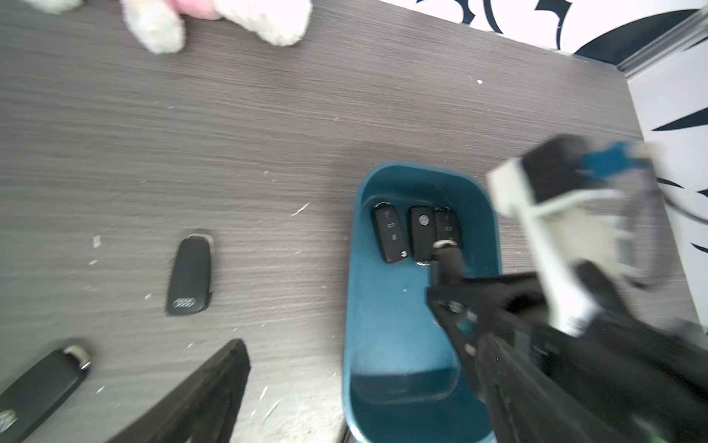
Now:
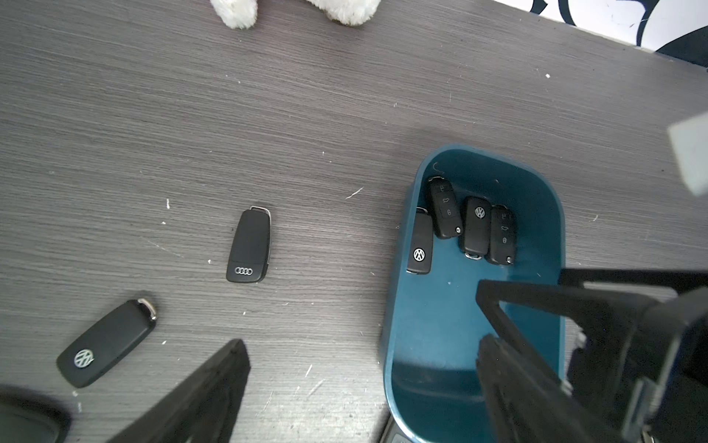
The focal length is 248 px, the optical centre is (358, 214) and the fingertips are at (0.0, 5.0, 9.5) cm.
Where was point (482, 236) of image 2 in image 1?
[429, 241]
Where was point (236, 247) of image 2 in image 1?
[175, 279]
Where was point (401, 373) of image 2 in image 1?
[360, 385]
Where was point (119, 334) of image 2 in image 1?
[44, 388]
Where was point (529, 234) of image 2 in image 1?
[471, 234]
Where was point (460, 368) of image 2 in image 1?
[424, 370]
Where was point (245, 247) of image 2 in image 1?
[185, 278]
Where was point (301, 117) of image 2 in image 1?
[240, 138]
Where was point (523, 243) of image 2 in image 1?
[467, 244]
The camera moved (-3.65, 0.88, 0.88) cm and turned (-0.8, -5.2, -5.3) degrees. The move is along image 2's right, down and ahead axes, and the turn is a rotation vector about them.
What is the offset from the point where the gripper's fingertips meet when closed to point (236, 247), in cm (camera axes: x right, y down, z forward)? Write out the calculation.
In image 1: (175, 279)
Lens distortion: small
With the camera's turn undone = (175, 279) rotated by (0.8, 5.2, 5.3) degrees = (204, 256)
Parallax in x = 204 − 236 = -32 px
Pixels from centre = 204 − 358 = -154 px
Depth = (focal length × move right − pixels from centre × move ahead) / parallax = (248 × (-3.65) − (-154) × 0.88) / (-32) = (-905.2 − (-135.52)) / (-32) = -769.68 / (-32) = 24.1 cm
Right of the camera = (x − centre x) × depth / focal length = (236 − 358) × 24.1 / 248 = -11.9 cm
Down from the camera = (y − centre y) × depth / focal length = (247 − 214) × 24.1 / 248 = 3.2 cm
From the fingertips = (right, down, depth) − fingertips = (-11.9, 3.2, 24.1) − (0.0, 5.0, 9.5) = (-11.9, -1.8, 14.6) cm
Is that point where the fingertips would close? no
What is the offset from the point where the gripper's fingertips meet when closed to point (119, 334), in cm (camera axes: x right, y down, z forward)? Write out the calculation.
In image 1: (44, 388)
Lens distortion: small
With the camera's turn undone = (44, 388) rotated by (0.8, 5.2, 5.3) degrees = (86, 340)
Parallax in x = 86 − 119 = -33 px
Pixels from centre = 86 − 358 = -272 px
Depth = (focal length × move right − pixels from centre × move ahead) / parallax = (248 × (-3.65) − (-272) × 0.88) / (-33) = (-905.2 − (-239.36)) / (-33) = -665.84 / (-33) = 20.2 cm
Right of the camera ≈ -19.6 cm
Down from the camera ≈ 9.2 cm
From the fingertips = (right, down, depth) − fingertips = (-19.6, 9.2, 20.2) − (0.0, 5.0, 9.5) = (-19.6, 4.2, 10.7) cm
Is that point where the fingertips would close? no
